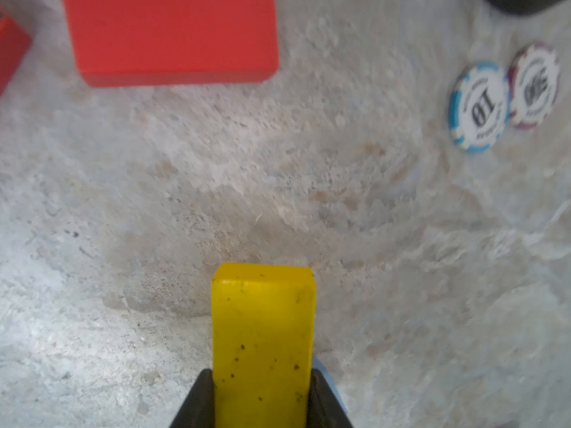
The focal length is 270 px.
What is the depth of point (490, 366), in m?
0.185
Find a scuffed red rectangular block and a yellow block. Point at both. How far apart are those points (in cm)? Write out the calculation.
Scuffed red rectangular block: pixel (164, 24), depth: about 7.9 cm
Yellow block: pixel (261, 295), depth: about 7.5 cm
Gap in the image plane: about 7.7 cm
Depth gap = 7.9 - 7.5 = 0.4 cm
Distance = sqrt(gap in the image plane^2 + depth gap^2) = sqrt(7.7^2 + 0.4^2) = 7.7 cm
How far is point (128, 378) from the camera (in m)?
0.108
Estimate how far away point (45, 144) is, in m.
0.087
